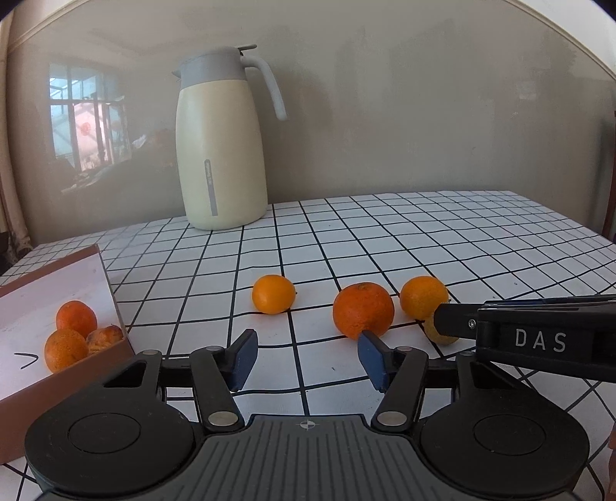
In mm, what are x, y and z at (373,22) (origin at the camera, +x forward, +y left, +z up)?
(394, -126, 468)

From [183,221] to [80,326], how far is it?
1.017ft

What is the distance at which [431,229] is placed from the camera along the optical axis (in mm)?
365

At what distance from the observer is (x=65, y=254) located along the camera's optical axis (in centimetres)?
37.5

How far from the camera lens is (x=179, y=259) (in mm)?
328

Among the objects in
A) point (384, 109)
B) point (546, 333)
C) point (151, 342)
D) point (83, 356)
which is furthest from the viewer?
point (384, 109)

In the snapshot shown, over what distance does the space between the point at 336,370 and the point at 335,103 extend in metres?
0.469

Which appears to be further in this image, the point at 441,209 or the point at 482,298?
the point at 441,209

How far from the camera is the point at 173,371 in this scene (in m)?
0.086

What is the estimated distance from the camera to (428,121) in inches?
19.56

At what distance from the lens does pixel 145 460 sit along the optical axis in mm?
42

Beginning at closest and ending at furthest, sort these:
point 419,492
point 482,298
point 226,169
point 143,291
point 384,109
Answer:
point 419,492 → point 482,298 → point 143,291 → point 226,169 → point 384,109

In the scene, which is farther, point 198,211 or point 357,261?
point 198,211

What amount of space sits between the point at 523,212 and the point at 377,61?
0.397 meters

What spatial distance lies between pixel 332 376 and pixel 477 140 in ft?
2.042

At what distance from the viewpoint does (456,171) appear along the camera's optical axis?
550mm

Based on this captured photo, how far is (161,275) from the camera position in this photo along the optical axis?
0.295 metres

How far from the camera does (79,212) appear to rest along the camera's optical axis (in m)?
0.472

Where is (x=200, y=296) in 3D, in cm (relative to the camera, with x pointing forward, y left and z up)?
(25.5, 10.0, -2.7)

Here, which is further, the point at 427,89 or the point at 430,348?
the point at 427,89

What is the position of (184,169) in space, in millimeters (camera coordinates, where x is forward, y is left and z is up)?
(367, 175, 138)

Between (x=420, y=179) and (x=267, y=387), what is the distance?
1.741 feet

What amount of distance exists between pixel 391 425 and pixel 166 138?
0.553 metres
